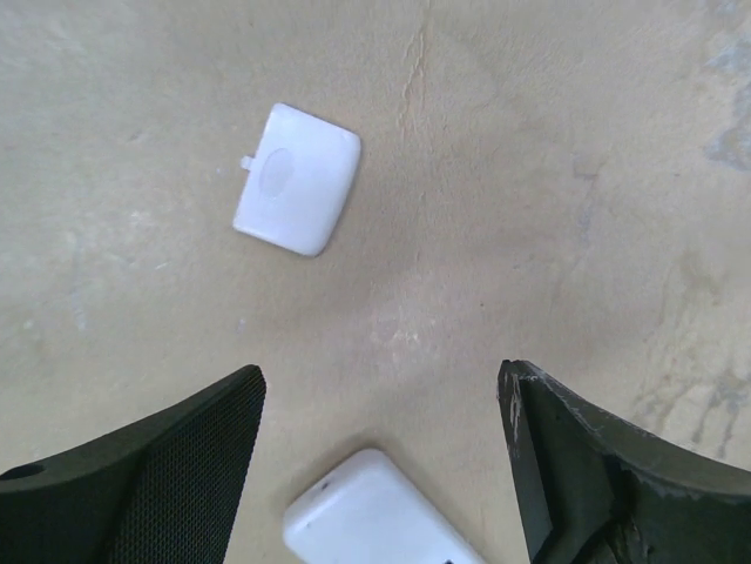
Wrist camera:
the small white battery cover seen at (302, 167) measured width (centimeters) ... 4
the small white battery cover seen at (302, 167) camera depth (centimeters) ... 18
